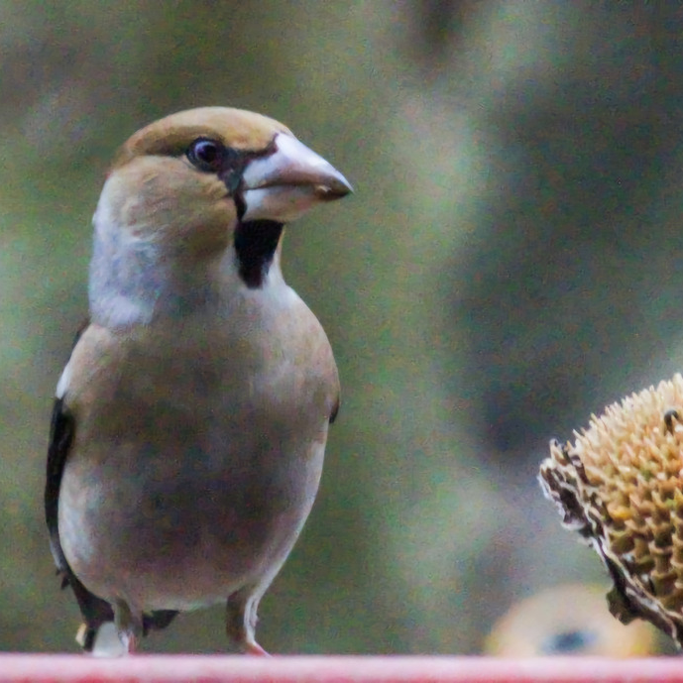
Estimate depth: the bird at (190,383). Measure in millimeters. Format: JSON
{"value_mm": 431}
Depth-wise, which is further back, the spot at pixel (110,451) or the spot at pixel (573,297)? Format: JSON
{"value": "spot at pixel (573,297)"}
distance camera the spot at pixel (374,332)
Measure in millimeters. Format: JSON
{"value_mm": 643}
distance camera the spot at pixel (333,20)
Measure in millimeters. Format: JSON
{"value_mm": 644}
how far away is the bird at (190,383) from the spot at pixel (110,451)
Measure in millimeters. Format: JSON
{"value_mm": 30}
